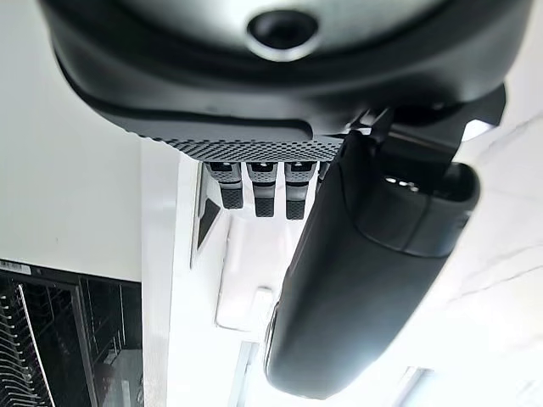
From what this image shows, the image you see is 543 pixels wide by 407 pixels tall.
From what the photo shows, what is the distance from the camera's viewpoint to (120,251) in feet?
1.222

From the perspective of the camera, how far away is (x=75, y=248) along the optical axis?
36.9cm

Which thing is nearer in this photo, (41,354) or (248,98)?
(248,98)

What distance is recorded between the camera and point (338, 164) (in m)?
0.062

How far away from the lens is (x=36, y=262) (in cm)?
37.8

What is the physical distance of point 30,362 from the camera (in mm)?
478

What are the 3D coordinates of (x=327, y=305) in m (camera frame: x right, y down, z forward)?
(0.012, 0.025, 0.069)

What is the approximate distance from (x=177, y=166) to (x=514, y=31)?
0.955 feet

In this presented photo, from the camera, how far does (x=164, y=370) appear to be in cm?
44.4

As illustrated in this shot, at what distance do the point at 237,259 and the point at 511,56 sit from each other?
0.964 meters

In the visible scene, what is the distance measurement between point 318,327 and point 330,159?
0.072m

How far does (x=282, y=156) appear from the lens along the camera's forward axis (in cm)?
10.8

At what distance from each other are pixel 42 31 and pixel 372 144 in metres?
0.366

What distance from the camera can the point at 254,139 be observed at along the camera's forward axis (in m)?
0.072

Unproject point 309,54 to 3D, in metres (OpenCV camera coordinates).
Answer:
(0.005, -0.028, 0.045)

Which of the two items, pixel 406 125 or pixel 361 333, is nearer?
pixel 406 125

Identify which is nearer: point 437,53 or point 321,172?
point 437,53

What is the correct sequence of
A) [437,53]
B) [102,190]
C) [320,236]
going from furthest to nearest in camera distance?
[102,190] > [320,236] > [437,53]

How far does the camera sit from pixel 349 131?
63 millimetres

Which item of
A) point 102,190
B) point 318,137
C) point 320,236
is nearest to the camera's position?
point 320,236

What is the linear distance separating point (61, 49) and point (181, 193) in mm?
279

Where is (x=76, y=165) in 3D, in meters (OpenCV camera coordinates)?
(-0.254, -0.059, 0.316)

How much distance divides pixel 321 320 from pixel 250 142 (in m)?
0.060
